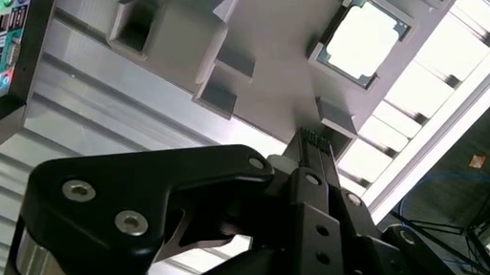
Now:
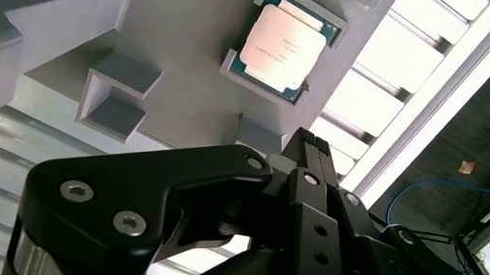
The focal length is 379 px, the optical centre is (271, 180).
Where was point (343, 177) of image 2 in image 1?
[397, 153]
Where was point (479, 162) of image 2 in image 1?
[489, 156]
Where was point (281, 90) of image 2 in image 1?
[357, 77]
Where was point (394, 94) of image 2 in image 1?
[446, 81]
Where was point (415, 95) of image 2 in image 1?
[463, 83]
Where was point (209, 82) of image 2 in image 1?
[295, 70]
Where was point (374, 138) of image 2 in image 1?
[427, 119]
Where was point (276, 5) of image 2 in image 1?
[360, 6]
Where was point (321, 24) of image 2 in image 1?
[395, 22]
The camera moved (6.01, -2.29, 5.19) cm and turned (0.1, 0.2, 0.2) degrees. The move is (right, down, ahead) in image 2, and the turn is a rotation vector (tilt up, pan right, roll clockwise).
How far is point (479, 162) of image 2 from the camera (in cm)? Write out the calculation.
Same point in image 1: (489, 156)
Lens distortion: small
Corrected for the turn = (489, 156) rotated by (-0.1, -0.2, -0.2) degrees = (487, 156)
Disparity in x = 487 − 479 = 8 px, too small to triangulate
Depth by eye ≈ 125.5 cm
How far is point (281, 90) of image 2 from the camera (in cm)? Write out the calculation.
Same point in image 1: (357, 77)
Lens distortion: small
Corrected for the turn = (357, 77) rotated by (-0.1, -0.2, -0.2) degrees = (355, 77)
Disparity in x = 355 − 281 = 74 px
Pixels from centre = 355 − 271 = 84 px
Depth = (focal length × move right − pixels from centre × move ahead) / disparity = (379 × 6.01 − 84 × 5.19) / 74 = (2277.79 − 435.96) / 74 = 1841.83 / 74 = 24.9 cm
